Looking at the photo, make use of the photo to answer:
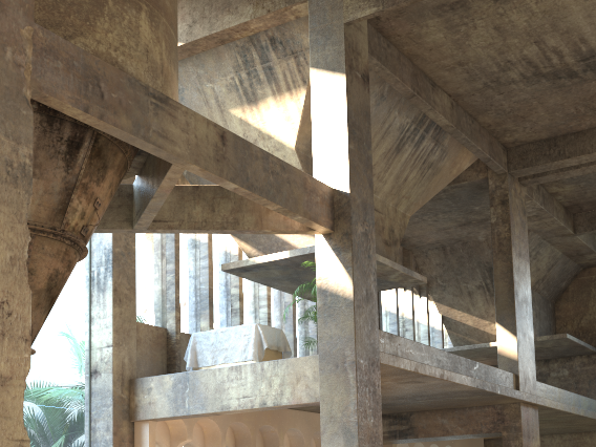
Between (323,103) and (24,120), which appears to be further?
(323,103)

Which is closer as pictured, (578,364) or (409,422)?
(409,422)

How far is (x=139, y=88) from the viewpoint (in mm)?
10333

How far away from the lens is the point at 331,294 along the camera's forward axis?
1319 cm

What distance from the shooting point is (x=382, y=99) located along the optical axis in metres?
17.1

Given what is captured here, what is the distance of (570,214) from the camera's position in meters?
24.5

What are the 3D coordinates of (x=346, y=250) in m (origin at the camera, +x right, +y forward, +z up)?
(0.69, 13.23, -0.38)

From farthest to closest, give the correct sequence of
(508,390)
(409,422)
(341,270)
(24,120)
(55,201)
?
(409,422), (508,390), (341,270), (55,201), (24,120)

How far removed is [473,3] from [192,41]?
14.8 ft

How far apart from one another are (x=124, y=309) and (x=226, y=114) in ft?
12.3

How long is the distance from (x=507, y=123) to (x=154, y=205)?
9.38 m

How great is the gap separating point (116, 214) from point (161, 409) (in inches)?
141

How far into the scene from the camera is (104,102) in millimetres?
9815

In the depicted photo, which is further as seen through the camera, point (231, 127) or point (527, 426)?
point (527, 426)

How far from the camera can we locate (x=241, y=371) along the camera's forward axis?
1420 cm

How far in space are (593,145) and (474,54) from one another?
172 inches

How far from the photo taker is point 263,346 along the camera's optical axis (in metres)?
14.9

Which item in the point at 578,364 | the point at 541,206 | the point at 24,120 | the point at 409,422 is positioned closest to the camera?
the point at 24,120

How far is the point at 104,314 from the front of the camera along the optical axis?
51.0 ft

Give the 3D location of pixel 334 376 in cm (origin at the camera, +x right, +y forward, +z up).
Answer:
(51, 1282, -213)

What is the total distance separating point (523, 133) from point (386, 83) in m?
4.14

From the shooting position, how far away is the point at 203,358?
15496mm

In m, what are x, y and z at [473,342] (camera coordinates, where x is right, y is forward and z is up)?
(5.18, 26.87, -3.46)
